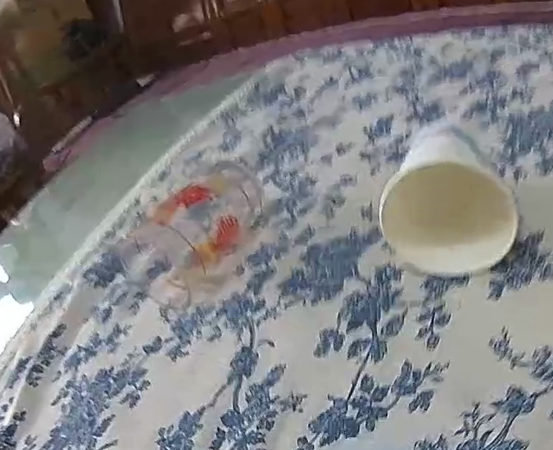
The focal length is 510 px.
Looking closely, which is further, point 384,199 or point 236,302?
point 236,302

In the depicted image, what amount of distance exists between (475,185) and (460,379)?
9.7 centimetres

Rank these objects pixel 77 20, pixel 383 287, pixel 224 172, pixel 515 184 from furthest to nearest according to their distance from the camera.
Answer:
pixel 77 20
pixel 224 172
pixel 515 184
pixel 383 287

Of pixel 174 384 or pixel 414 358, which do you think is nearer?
pixel 414 358

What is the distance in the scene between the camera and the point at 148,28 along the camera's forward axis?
1.863 metres

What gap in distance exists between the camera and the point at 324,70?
658 millimetres

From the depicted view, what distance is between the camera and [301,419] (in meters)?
0.233

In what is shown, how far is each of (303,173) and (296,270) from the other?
131 millimetres

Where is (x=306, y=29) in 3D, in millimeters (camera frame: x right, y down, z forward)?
(67, -609, 1482)

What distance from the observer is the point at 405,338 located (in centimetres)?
24.6

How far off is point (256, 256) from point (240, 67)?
113.6 centimetres

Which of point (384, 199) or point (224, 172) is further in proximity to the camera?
point (224, 172)

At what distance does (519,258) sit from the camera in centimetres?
25.8

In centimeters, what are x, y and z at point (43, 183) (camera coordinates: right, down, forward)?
(-82.1, -18.4, 164.5)

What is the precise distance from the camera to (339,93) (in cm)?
56.3

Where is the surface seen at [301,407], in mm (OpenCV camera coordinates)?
(11, 90, 238)

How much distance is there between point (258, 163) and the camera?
492 mm

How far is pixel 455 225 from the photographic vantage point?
0.848ft

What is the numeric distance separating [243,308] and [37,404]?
18.8 cm

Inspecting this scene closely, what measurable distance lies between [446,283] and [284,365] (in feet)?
0.327

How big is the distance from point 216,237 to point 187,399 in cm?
11.6

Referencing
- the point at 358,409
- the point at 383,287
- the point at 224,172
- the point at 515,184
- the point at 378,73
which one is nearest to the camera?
the point at 358,409

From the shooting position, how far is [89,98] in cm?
181.2
